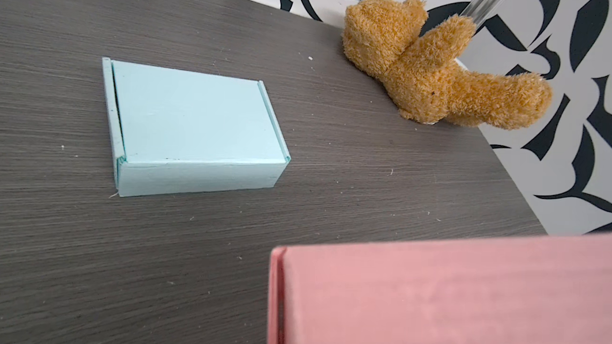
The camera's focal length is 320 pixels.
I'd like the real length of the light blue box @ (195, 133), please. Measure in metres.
I'd say 0.154 m.

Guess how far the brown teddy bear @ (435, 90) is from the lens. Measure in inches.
About 18.9 in.

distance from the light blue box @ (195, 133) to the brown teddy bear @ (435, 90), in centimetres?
It comes to 38.2 cm.

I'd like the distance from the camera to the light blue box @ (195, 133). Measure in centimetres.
Roughly 27.5 cm.

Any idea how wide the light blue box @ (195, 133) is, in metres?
Around 0.110 m across.

